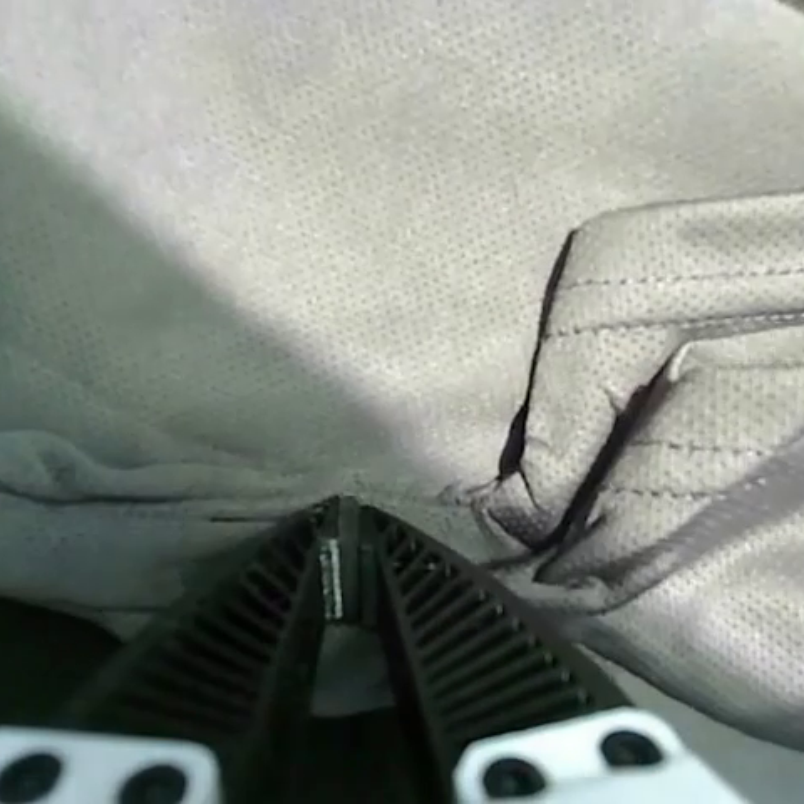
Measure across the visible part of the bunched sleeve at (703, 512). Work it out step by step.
Actual span ~ 8.5 cm
Edge pixels: (703, 201), (703, 709)
Span in the image = 709 - 201 = 508 px
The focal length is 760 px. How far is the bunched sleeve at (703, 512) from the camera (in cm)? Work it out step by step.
Depth = focal length * actual span / span in the image = 760 * 8.5 / 508 = 12.7 cm
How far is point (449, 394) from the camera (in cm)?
13.1
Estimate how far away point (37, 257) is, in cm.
12.5
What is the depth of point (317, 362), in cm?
12.8
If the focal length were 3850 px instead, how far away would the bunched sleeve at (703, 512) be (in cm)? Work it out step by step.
Depth = focal length * actual span / span in the image = 3850 * 8.5 / 508 = 64.4 cm
